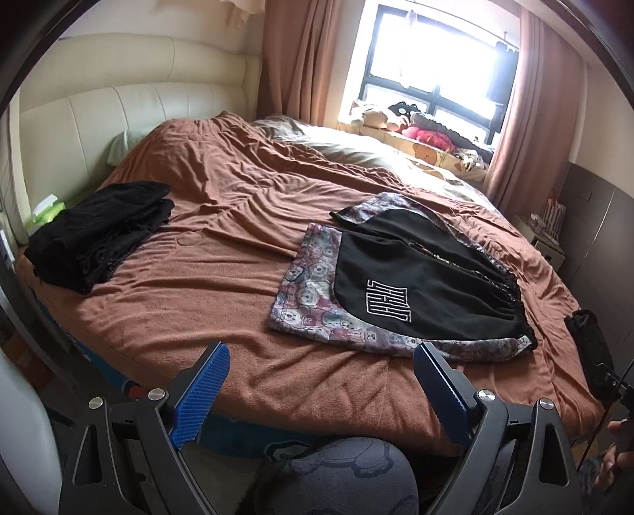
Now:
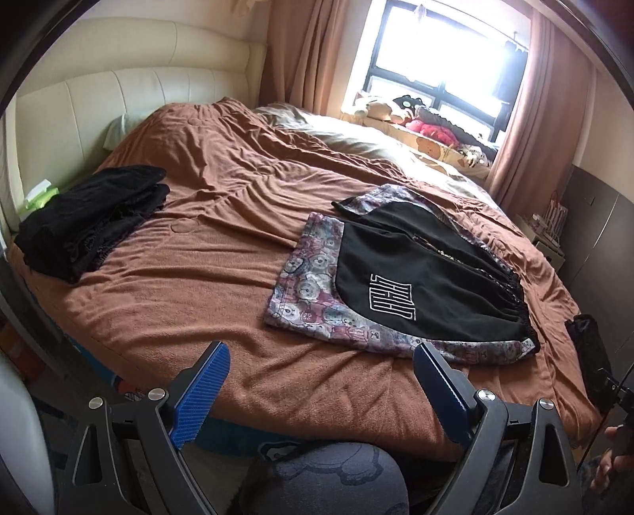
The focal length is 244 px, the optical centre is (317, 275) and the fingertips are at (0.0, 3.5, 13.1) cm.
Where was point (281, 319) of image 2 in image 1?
[283, 324]
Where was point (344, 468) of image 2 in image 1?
[358, 462]
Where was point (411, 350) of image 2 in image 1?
[407, 350]
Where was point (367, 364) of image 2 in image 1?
[365, 363]
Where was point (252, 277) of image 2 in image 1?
[255, 285]
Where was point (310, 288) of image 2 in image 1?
[310, 294]
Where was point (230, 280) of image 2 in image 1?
[235, 289]
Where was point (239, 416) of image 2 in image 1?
[246, 413]
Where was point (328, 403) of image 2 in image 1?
[328, 399]
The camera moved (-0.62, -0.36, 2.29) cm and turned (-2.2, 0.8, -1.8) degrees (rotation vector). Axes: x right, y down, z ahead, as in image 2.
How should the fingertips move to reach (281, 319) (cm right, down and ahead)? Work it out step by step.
Match in image 1: (283, 324)
Lens distortion: small
Without the rotation = (283, 324) rotated by (2.2, -0.8, 1.8) degrees = (278, 313)
Disparity in y = 313 - 319 = -6 px, too small to triangulate
Depth ≈ 27.2 cm
Right of the camera ≈ -4.2 cm
Down from the camera ≈ 5.0 cm
From the fingertips = (right, down, depth) - fingertips = (-4.2, 5.0, 27.2) - (0.0, 3.5, 13.1) = (-4.2, 1.5, 14.1) cm
If I closed now, would that point be between the fingertips? no
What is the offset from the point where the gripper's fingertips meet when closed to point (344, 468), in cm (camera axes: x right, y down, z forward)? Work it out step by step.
Match in image 1: (358, 462)
Lens distortion: too large to triangulate
Depth ≈ 16.0 cm
Right of the camera ≈ 2.3 cm
Down from the camera ≈ 16.6 cm
From the fingertips = (right, down, depth) - fingertips = (2.3, 16.6, 16.0) - (0.0, 3.5, 13.1) = (2.3, 13.1, 2.9) cm
If I closed now, would that point be between the fingertips? no
